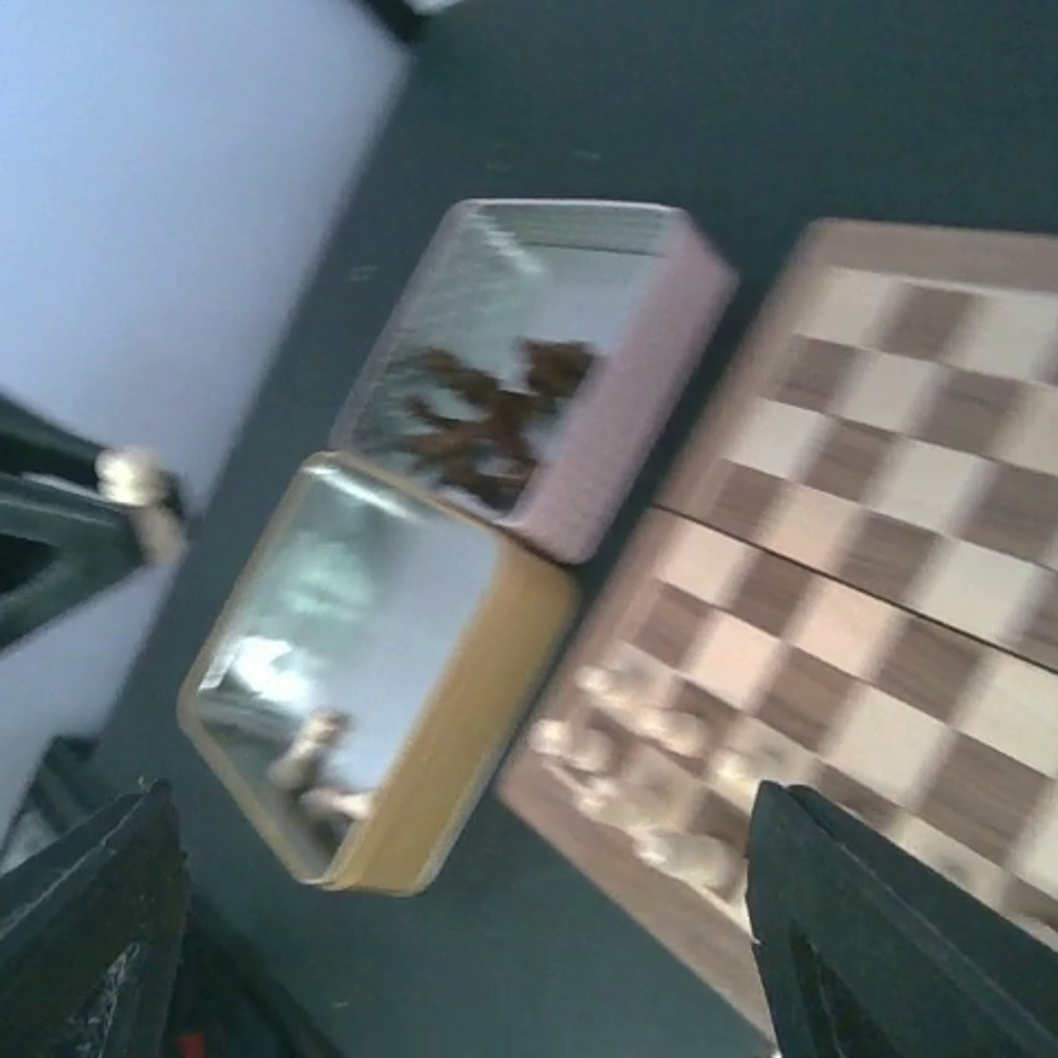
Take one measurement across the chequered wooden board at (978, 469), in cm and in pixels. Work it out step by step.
True size ~ 12.0 cm
Edges: (919, 611), (1051, 296)
Size in the image = sqrt((1051 - 919)**2 + (611 - 296)**2) = 342 px
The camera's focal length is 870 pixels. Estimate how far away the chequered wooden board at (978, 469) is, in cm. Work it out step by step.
Depth = focal length * true size / size in the image = 870 * 12.0 / 342 = 30.5 cm
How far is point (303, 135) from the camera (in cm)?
78.8
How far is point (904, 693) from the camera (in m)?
0.281
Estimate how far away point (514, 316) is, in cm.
52.6
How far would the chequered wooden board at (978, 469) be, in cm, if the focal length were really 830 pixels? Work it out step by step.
Depth = focal length * true size / size in the image = 830 * 12.0 / 342 = 29.1 cm
